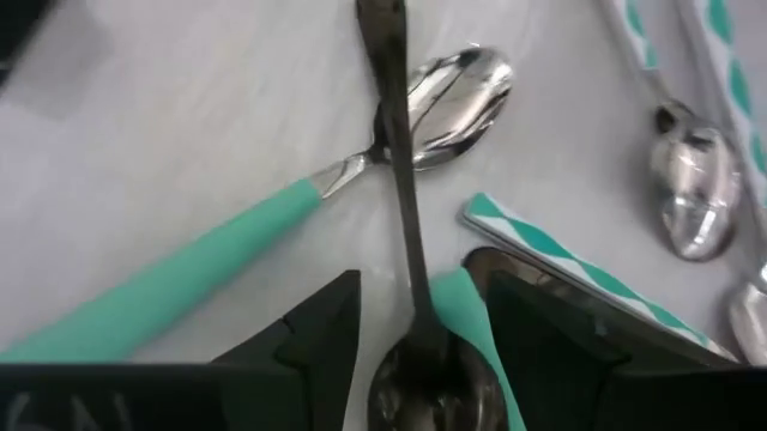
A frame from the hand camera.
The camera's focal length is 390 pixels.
Prompt: With the origin at the teal-and-white patterned handle seen at (499, 223) and x increasing to the left in the image, is the teal spoon handle seen at (115, 322)'s x coordinate positive or negative?
Response: Positive

Prompt: In a swap of the teal spoon handle seen at (115, 322) and the teal-and-white patterned handle seen at (499, 223), is the teal spoon handle seen at (115, 322)'s trip across the image toward the left or right?
Response: Right

